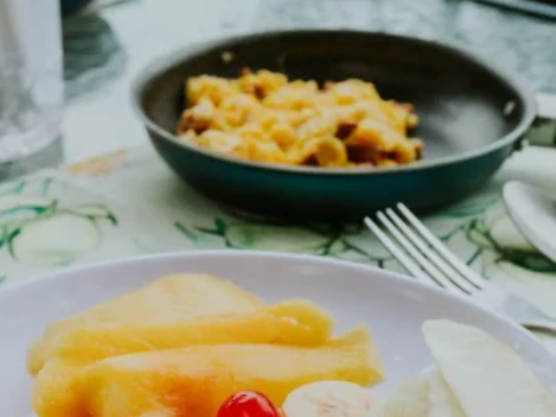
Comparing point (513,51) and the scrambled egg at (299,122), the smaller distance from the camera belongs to the scrambled egg at (299,122).
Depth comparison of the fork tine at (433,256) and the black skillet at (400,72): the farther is the black skillet.
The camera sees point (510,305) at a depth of 21 inches.
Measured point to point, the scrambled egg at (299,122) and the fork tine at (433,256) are 5 inches apart.
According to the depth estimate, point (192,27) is 35 inches from the camera.
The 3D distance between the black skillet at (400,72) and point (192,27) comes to 8 inches.
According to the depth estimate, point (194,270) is 22 inches from the camera.
